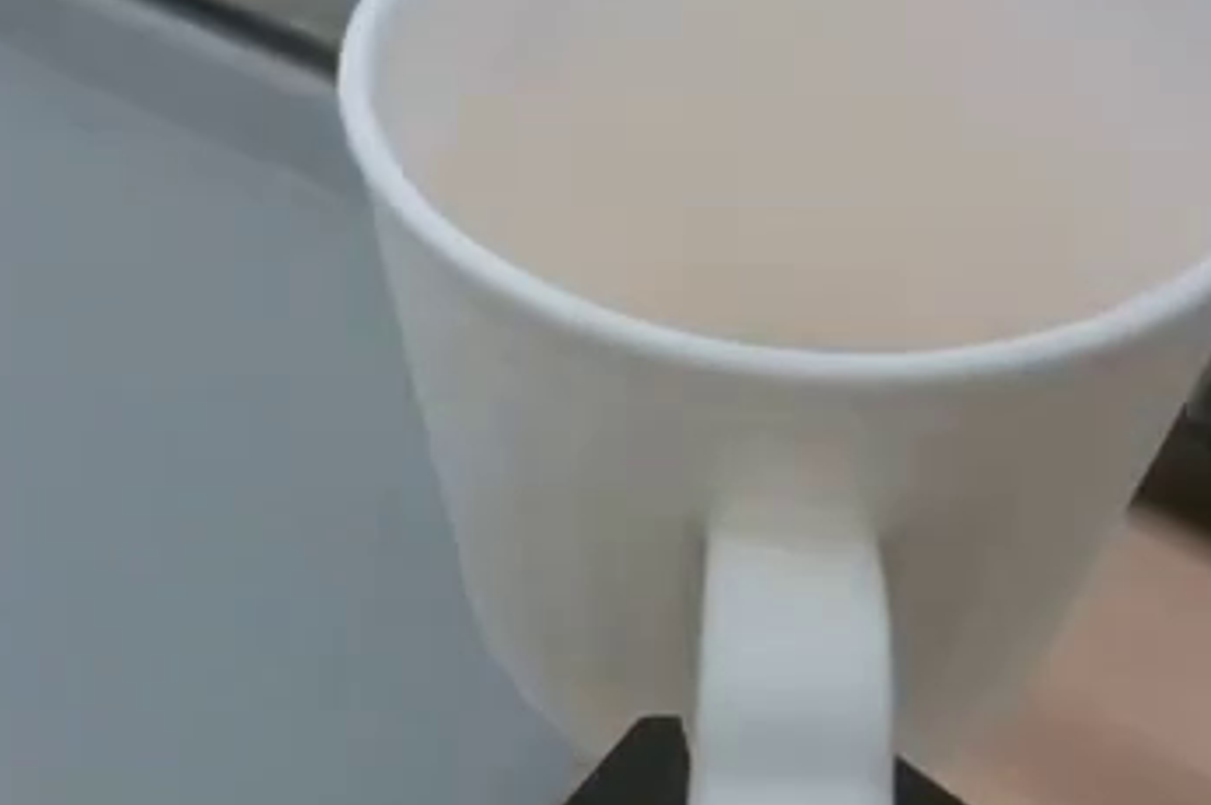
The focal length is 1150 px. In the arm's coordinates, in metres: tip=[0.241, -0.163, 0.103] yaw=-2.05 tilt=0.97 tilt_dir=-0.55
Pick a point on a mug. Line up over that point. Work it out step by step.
Mug: pixel (841, 190)
Going straight down, the gripper lands at: (744, 759)
Error right in the image ~ 0.015 m
Error up in the image ~ 0.079 m
Image right, in the arm's axes = (cos(yaw), sin(yaw)) = (cos(-2.05), sin(-2.05)) = (-0.461, -0.887)
Image up, in the arm's axes = (-sin(yaw), cos(yaw)) = (0.887, -0.461)
Move = error right * image right + error up * image up = 0.015 * (-0.461, -0.887) + 0.079 * (0.887, -0.461) = (0.063, -0.050) m
Target = tip + move = (0.241, -0.163) + (0.063, -0.050) = (0.304, -0.213) m
Length of the move = sqrt(0.063**2 + (-0.050)**2) = 0.080 m
Lined up before the move (within 0.02 m)? 0.080 >= 0.02, so no
